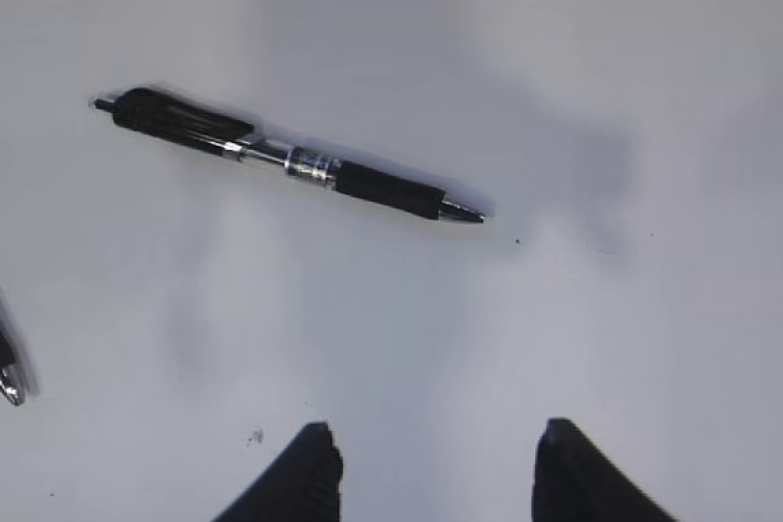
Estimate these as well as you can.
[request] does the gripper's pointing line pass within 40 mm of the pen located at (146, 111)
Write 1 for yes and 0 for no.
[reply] 0
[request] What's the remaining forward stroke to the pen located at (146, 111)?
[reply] 151 mm more.
